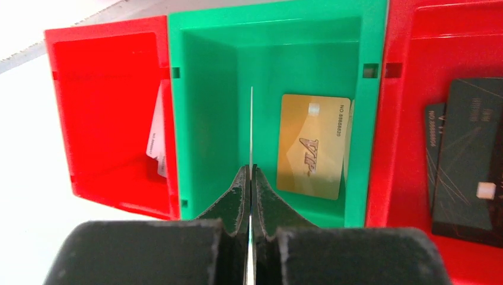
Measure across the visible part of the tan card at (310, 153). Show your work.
True size: about 8.3 cm
Edges: (305, 194), (317, 96)
Size in the image = sqrt((317 - 305)^2 + (194 - 96)^2) = 99 px
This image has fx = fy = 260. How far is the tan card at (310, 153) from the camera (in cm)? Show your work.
Distance = focal length * true size / size in the image = 260 * 8.3 / 99 = 21.8 cm
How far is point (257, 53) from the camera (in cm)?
21.3
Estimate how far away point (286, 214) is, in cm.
8.0
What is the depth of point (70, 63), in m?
0.204
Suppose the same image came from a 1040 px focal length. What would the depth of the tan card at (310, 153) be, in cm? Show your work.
Distance = focal length * true size / size in the image = 1040 * 8.3 / 99 = 87.2 cm
